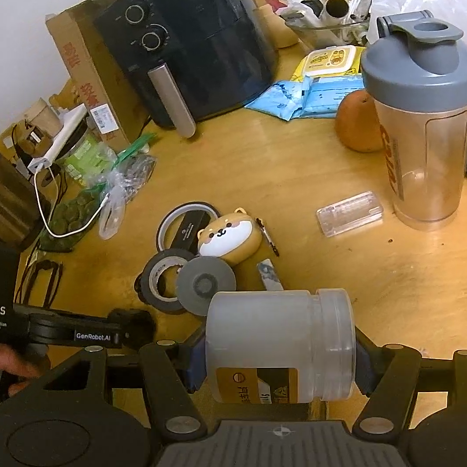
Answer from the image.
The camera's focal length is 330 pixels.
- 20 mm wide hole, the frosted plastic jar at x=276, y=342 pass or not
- no
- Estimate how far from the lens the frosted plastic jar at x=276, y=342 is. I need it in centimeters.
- 11.5 cm
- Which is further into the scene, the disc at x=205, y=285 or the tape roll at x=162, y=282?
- the tape roll
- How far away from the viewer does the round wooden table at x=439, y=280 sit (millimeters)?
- 279 mm
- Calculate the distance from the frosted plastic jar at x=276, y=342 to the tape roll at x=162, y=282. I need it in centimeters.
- 29.7 cm
